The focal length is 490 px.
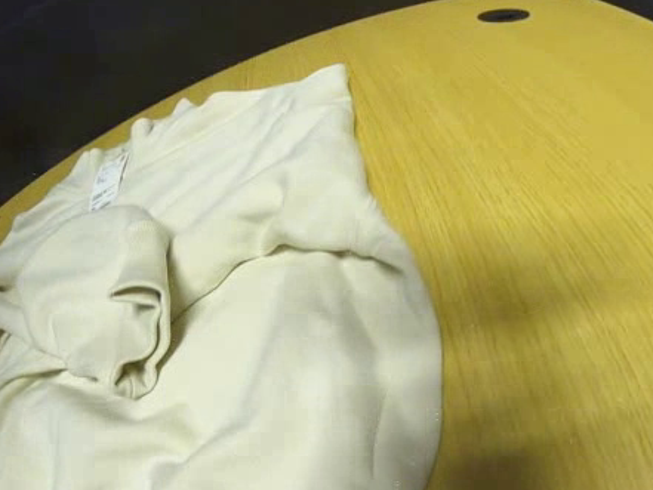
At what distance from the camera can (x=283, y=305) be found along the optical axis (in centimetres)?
20.1

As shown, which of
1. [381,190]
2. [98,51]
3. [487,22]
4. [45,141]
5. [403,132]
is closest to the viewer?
[381,190]

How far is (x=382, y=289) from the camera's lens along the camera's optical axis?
0.627ft

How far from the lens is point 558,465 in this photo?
0.117 metres

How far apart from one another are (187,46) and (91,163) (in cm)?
20.9

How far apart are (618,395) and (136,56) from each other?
0.615 m

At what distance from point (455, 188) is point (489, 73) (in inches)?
6.07

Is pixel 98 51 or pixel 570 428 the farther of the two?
pixel 98 51

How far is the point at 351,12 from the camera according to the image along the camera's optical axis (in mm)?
546

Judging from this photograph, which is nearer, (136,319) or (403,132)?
(136,319)

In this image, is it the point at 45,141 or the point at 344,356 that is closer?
the point at 344,356

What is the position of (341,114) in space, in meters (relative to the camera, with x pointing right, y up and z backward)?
(0.009, 0.100, -0.308)

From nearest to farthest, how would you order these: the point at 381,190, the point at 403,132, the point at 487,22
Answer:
the point at 381,190, the point at 403,132, the point at 487,22

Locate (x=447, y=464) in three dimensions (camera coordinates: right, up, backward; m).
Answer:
(0.040, -0.078, -0.133)

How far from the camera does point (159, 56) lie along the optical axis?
1.766 ft

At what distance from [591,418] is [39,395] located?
26.7 centimetres

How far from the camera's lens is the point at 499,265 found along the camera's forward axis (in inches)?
7.29

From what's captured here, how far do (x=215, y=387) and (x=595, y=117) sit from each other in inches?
10.18

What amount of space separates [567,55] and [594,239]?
0.225m

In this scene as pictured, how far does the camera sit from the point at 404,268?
191mm

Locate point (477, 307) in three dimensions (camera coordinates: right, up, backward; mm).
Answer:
(58, -25, -175)

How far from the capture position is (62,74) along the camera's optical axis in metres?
0.504

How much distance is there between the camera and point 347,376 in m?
0.163
